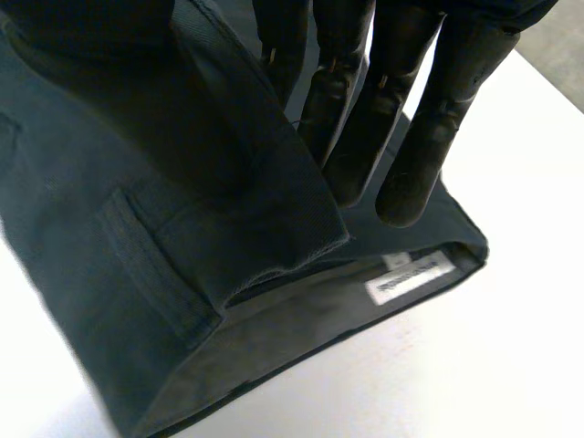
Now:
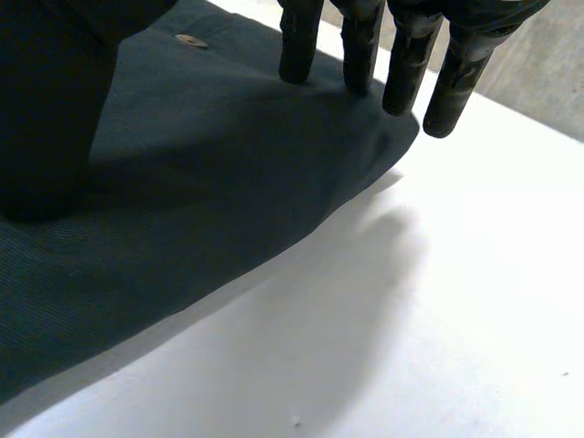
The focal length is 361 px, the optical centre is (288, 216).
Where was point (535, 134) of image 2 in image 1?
[558, 119]
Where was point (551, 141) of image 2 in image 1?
[570, 129]
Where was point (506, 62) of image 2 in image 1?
[569, 40]
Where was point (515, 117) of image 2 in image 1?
[551, 98]
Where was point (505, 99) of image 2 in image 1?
[554, 78]
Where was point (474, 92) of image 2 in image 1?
[529, 64]
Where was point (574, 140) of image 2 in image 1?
out of view
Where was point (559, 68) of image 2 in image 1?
out of view
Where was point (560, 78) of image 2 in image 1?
out of view
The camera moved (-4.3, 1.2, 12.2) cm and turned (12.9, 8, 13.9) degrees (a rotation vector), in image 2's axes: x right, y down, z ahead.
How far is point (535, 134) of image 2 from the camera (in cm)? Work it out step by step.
Same point in image 1: (558, 119)
Lens distortion: small
With the camera's turn undone = (558, 119) rotated by (-12.9, -8, -13.9) degrees = (459, 158)
Parallax in x = 459 - 535 = -76 px
Pixels from centre = 459 - 288 = 171 px
Depth = (focal length * move right - pixels from centre * move ahead) / parallax = (361 * (-4.3) - 171 * 12.2) / (-76) = (-1552.3 - 2086.2) / (-76) = -3638.5 / (-76) = 47.9 cm
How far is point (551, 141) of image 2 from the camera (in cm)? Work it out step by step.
Same point in image 1: (570, 129)
Lens distortion: small
With the camera's turn undone = (570, 129) rotated by (-12.9, -8, -13.9) degrees = (471, 164)
Parallax in x = 471 - 551 = -80 px
Pixels from centre = 471 - 288 = 183 px
Depth = (focal length * move right - pixels from centre * move ahead) / parallax = (361 * (-4.3) - 183 * 12.2) / (-80) = (-1552.3 - 2232.6) / (-80) = -3784.9 / (-80) = 47.3 cm
